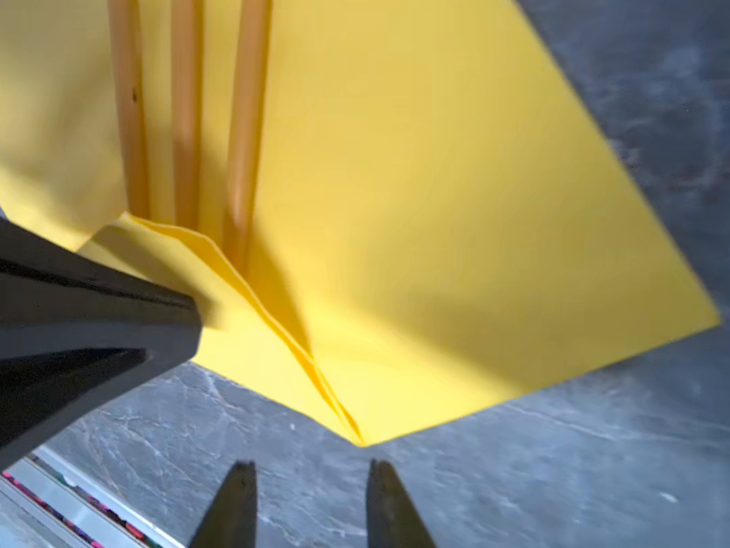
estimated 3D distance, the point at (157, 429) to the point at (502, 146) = 17 centimeters
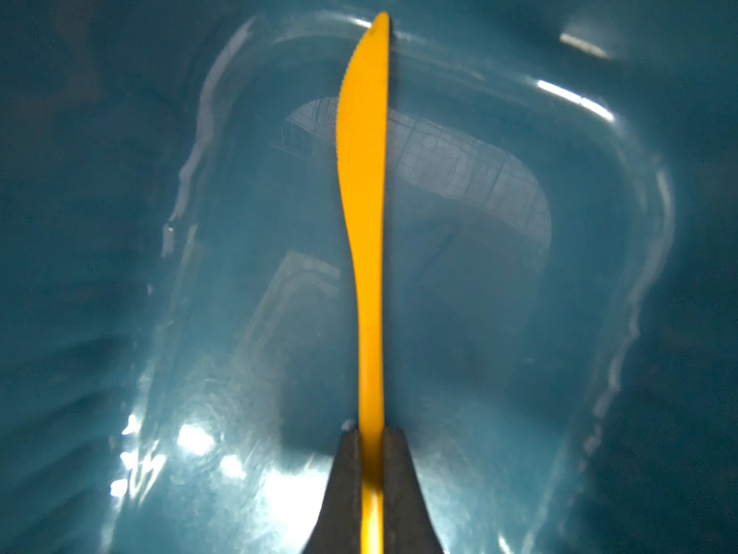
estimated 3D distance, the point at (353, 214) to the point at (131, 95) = 6 centimeters
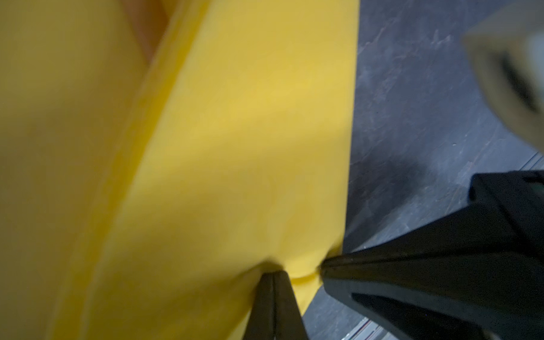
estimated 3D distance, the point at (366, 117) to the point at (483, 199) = 7 centimeters
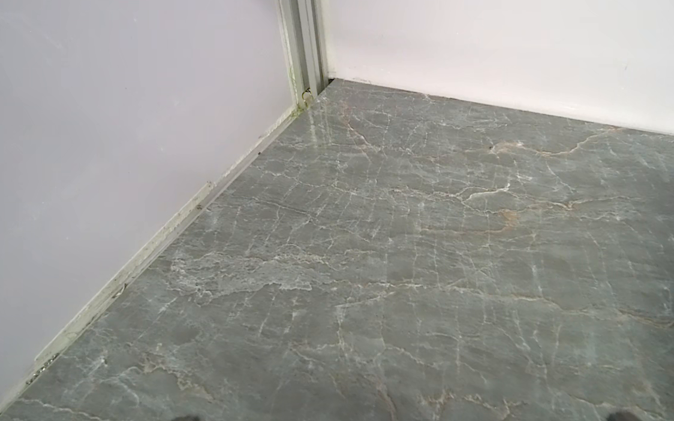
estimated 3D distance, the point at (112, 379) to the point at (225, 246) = 10 centimeters
